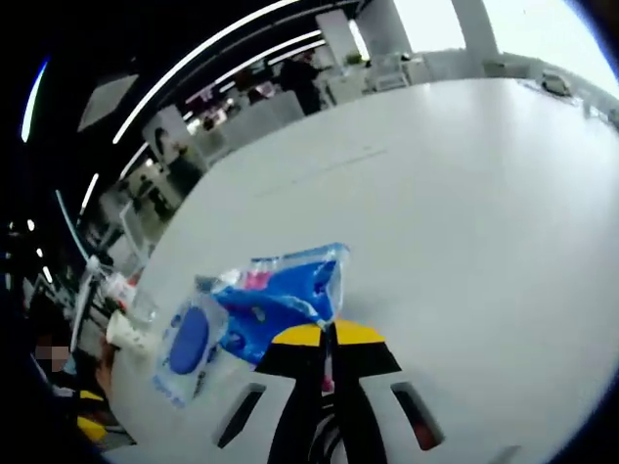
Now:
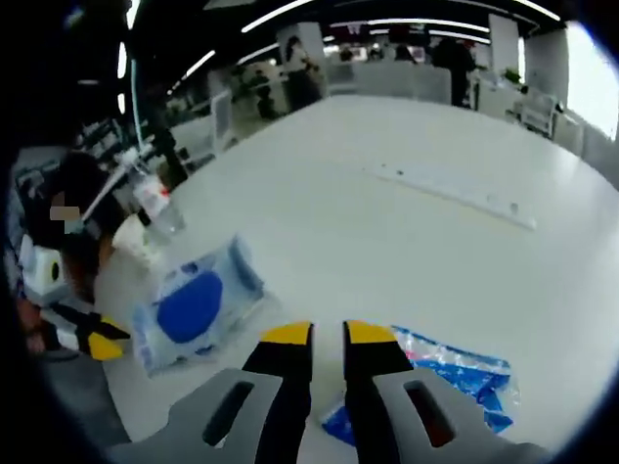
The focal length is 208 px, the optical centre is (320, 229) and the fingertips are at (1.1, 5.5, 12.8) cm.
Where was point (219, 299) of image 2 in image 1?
[205, 317]
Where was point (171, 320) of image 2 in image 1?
[181, 361]
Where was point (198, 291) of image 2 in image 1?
[189, 325]
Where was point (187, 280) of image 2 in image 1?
[177, 329]
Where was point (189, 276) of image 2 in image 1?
[177, 326]
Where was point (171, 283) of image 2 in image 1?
[168, 338]
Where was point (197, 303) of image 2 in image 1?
[192, 335]
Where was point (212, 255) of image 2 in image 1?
[187, 299]
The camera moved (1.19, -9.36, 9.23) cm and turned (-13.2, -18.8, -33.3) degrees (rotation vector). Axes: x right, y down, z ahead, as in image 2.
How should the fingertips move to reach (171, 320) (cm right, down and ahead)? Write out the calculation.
Match in image 1: (181, 361)
Lens distortion: too large to triangulate
Depth ≈ 17.9 cm
Right of the camera ≈ -17.4 cm
Down from the camera ≈ 10.7 cm
From the fingertips = (right, down, depth) - fingertips = (-17.4, 10.7, 17.9) - (1.1, 5.5, 12.8) = (-18.5, 5.2, 5.1) cm
Between the fingers? no
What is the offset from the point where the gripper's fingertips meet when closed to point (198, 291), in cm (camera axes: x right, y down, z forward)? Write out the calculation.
Match in image 1: (189, 325)
Lens distortion: too large to triangulate
Depth ≈ 20.4 cm
Right of the camera ≈ -14.1 cm
Down from the camera ≈ 7.2 cm
From the fingertips = (right, down, depth) - fingertips = (-14.1, 7.2, 20.4) - (1.1, 5.5, 12.8) = (-15.2, 1.7, 7.6) cm
Between the fingers? no
